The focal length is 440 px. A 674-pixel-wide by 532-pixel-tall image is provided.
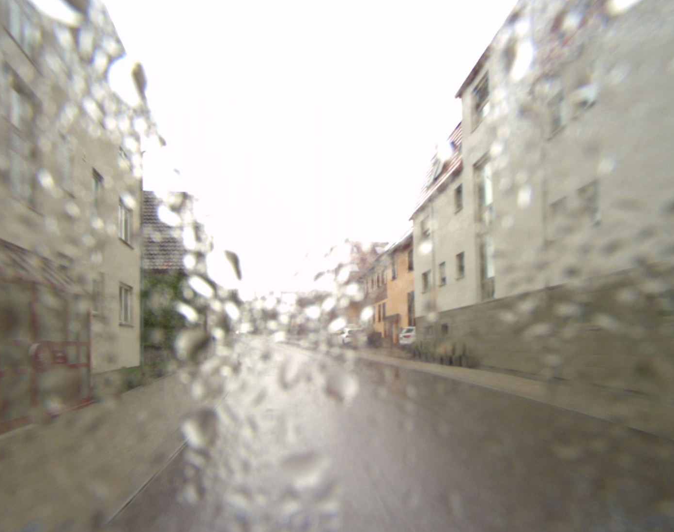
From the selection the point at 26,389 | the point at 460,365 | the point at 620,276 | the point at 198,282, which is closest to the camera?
the point at 26,389

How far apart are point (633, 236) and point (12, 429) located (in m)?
11.9

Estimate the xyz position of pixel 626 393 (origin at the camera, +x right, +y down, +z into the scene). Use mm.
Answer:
(6204, 2806, 9728)

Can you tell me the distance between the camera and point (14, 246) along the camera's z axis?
7166 millimetres

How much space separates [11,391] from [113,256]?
7.95m

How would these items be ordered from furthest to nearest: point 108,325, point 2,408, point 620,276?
point 108,325 → point 620,276 → point 2,408

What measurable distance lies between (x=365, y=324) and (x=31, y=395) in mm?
33096

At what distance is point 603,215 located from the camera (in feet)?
35.8

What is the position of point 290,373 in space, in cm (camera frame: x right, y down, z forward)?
(-183, 416, 1644)

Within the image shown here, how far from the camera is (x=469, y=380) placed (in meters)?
13.8

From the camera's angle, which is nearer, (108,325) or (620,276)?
(620,276)

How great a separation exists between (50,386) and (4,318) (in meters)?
1.62

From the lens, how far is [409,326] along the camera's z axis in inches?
1138

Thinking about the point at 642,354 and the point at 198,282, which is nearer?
the point at 642,354

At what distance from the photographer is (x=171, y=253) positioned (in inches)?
835

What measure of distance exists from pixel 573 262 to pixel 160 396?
35.9ft

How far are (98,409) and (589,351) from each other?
11340 millimetres

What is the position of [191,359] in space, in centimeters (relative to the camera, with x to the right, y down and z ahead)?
(-672, 429, 1938)

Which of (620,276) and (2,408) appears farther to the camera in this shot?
(620,276)

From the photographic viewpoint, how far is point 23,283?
6.21 m

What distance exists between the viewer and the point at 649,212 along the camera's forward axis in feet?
31.6

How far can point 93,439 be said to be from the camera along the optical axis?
5.94 metres

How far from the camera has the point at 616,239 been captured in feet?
34.2
